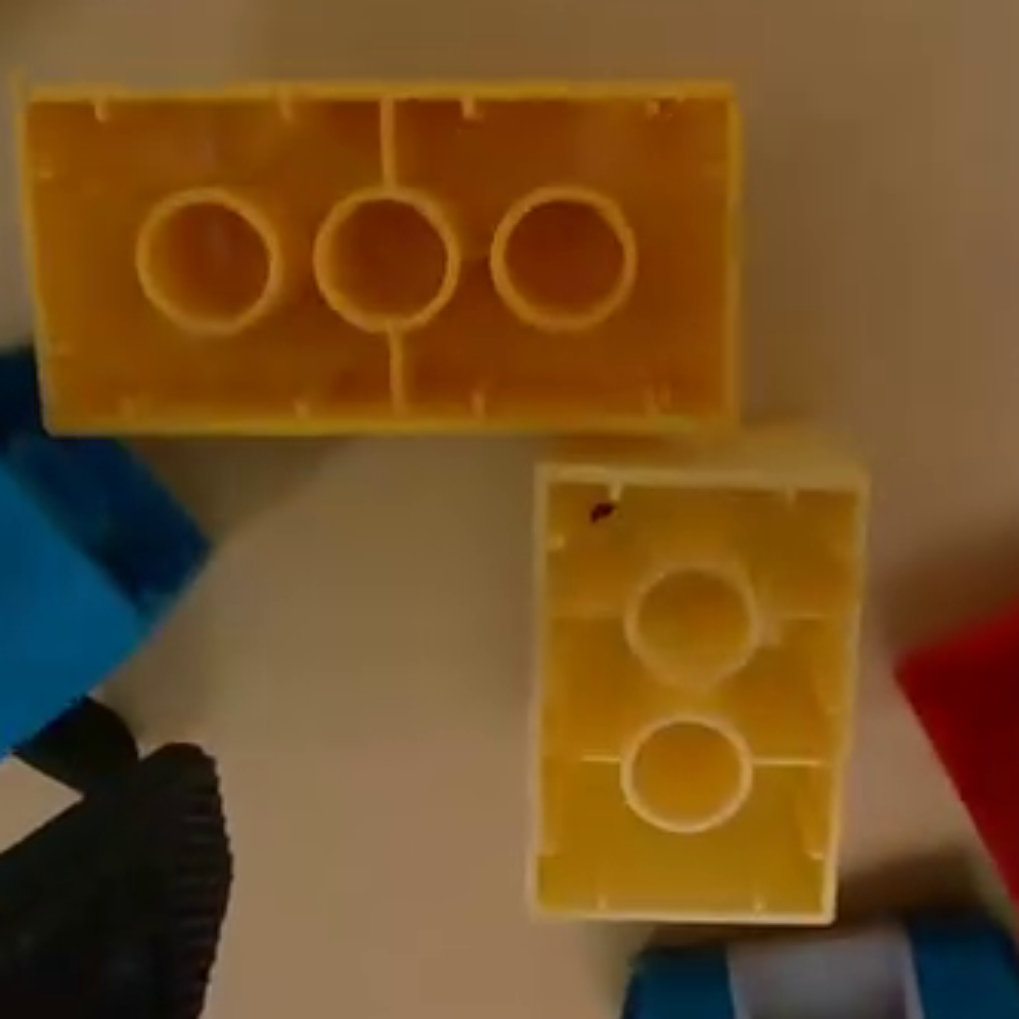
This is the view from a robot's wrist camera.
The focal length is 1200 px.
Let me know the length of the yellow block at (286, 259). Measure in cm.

It's 6.7 cm long.

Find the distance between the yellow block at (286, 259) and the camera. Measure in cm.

I'd say 11.3 cm.

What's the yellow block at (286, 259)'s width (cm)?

About 3.2 cm, judging by the image.

